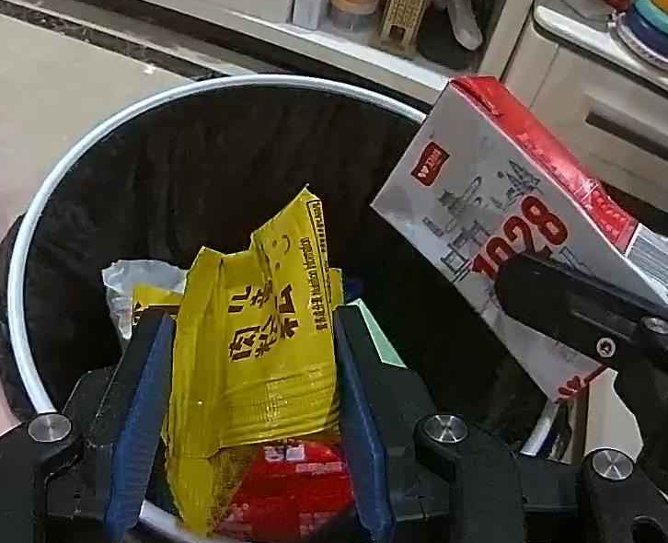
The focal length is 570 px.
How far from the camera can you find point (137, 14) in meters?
1.05

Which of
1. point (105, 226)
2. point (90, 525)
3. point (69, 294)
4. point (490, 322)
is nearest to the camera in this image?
point (90, 525)

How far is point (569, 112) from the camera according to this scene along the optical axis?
89.7 cm

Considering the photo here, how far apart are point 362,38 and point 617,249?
0.96 m

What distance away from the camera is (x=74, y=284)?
20.5cm

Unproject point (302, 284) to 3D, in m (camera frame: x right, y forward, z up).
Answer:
(-0.006, 0.108, -0.003)

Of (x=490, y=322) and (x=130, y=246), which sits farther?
(x=130, y=246)

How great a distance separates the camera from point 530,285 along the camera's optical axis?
0.462 feet

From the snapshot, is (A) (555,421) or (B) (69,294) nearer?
(A) (555,421)

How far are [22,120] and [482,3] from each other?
3.076 feet

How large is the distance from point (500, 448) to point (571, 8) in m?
0.97

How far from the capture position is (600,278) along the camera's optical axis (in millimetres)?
134

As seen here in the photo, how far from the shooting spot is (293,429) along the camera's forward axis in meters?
0.10

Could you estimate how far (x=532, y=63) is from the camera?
0.87 m

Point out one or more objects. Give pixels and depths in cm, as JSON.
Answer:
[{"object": "yellow snack wrapper", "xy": [250, 330], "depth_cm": 11.1}, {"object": "bin", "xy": [89, 165], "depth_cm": 20.6}]

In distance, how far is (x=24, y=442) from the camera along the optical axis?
0.07m

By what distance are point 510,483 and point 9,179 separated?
915 mm

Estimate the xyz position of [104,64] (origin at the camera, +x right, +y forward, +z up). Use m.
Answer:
(-0.441, 0.981, 0.395)
